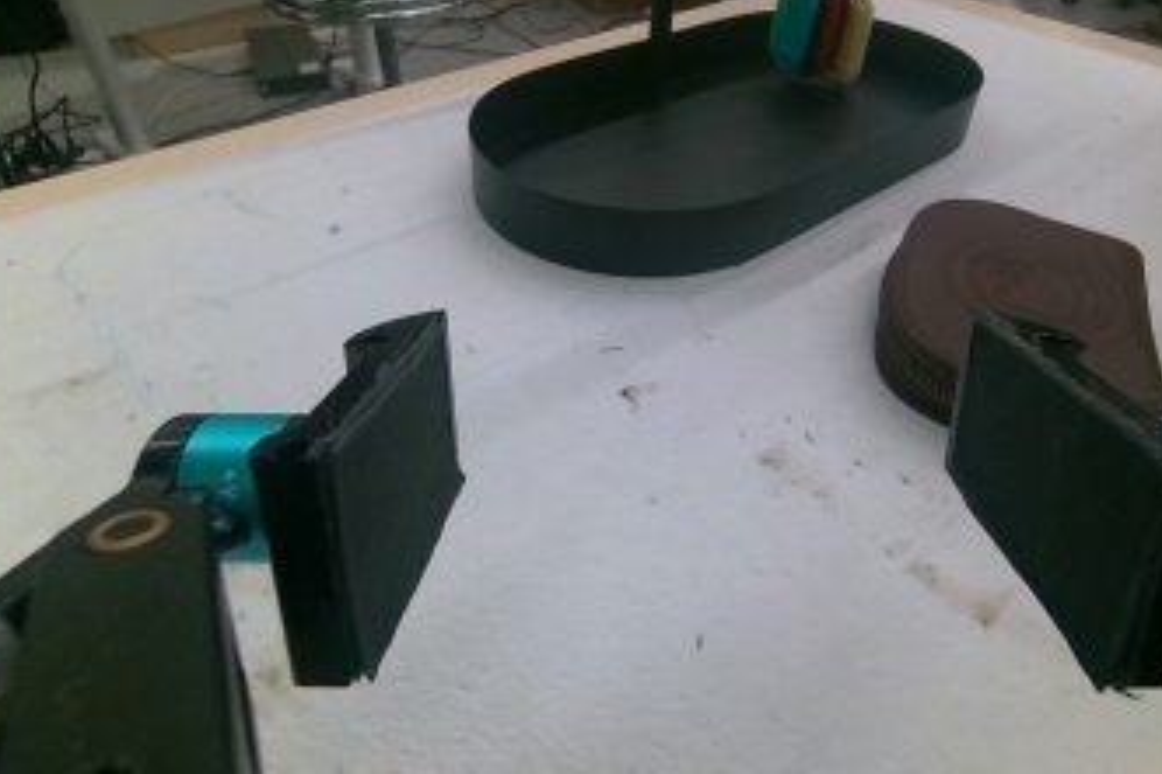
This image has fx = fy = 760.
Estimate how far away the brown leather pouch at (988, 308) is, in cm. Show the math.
Physical size ≈ 9.1 cm
Edges: (881, 314), (1147, 301)
Size in the image = √((1147 - 881)² + (314 - 301)²) = 266 px
Depth = focal length × physical size / size in the image = 760 × 9.1 / 266 = 26.0 cm
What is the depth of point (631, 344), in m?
0.268
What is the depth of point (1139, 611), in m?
0.072
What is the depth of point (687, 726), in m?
0.168
